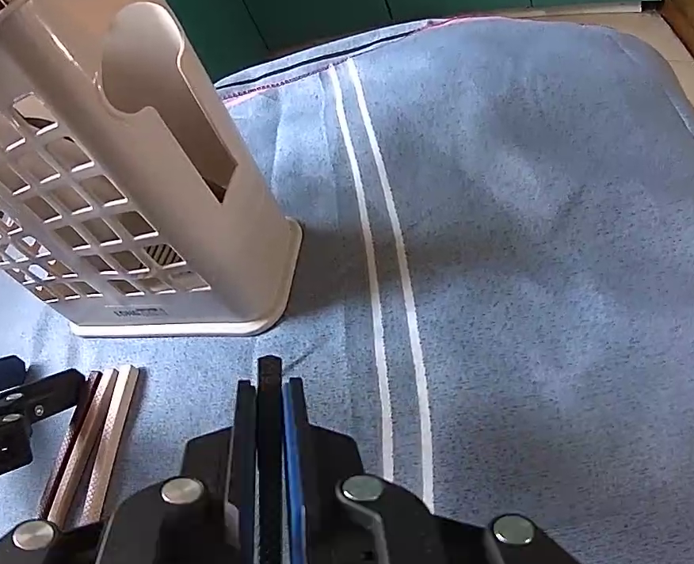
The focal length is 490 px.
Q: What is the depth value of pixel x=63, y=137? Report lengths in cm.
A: Estimated at 11.9 centimetres.
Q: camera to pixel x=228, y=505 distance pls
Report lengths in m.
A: 0.072 metres or so.
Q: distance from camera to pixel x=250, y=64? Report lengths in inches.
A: It's about 52.9 inches away.
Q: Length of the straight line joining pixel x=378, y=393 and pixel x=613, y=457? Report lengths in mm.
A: Best guess: 86 millimetres.
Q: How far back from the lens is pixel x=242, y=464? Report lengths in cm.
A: Its depth is about 8.2 centimetres.
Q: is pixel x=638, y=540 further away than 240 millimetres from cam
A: no
